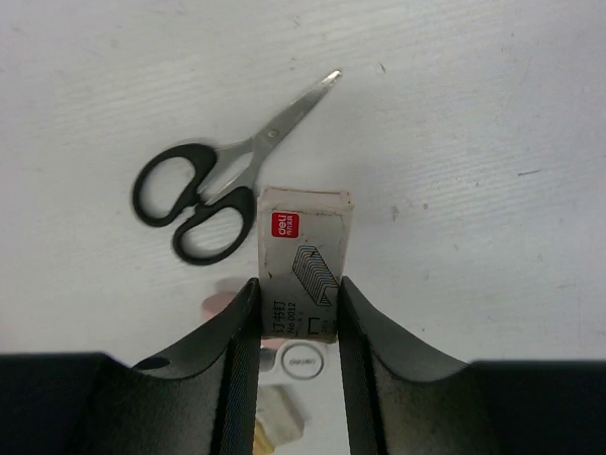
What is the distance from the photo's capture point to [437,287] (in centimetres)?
20.2

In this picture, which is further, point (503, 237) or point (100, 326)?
point (100, 326)

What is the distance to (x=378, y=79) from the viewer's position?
6.84 inches

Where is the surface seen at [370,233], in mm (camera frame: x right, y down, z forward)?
(33, 3, 196)

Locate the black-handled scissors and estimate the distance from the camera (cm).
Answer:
[210,196], 19.3 cm

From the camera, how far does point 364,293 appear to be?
0.206 meters

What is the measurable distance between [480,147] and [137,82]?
0.521 ft

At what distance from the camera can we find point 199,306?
0.216 m

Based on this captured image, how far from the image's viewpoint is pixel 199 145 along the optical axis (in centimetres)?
18.5

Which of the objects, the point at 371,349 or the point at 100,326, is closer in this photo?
the point at 371,349

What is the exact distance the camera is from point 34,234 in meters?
0.210

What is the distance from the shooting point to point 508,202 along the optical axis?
18.6 cm

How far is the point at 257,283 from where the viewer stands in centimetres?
13.5

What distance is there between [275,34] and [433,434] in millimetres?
169

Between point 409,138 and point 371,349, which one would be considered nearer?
point 371,349

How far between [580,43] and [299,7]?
117mm

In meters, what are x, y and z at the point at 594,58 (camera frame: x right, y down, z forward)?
(0.122, -0.071, 0.165)

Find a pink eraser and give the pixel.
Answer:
[215,305]

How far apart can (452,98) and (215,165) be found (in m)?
0.111

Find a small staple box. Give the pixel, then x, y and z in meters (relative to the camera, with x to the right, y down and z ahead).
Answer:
(305, 266), at (0.001, 0.012, 0.127)
